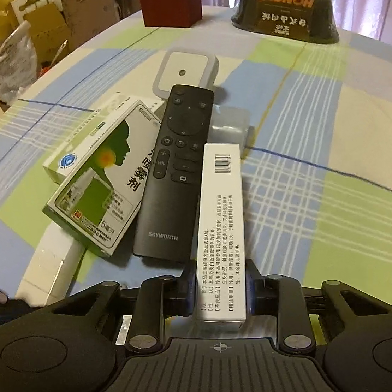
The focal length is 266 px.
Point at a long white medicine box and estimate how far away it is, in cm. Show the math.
Position in the image: (223, 223)
Opposite edges: (198, 233), (244, 233)
Span in the image = 244 - 198 = 46 px
Actual span ≈ 2.3 cm
Depth = focal length · actual span / span in the image = 266 · 2.3 / 46 = 13.3 cm
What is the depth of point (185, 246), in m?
0.17
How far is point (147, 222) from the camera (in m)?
0.17
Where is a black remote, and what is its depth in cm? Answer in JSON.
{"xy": [178, 173], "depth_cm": 18.7}
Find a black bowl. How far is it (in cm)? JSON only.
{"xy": [286, 13], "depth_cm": 36.4}
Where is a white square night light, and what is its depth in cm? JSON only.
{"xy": [186, 71], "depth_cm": 25.5}
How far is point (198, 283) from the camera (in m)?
0.12
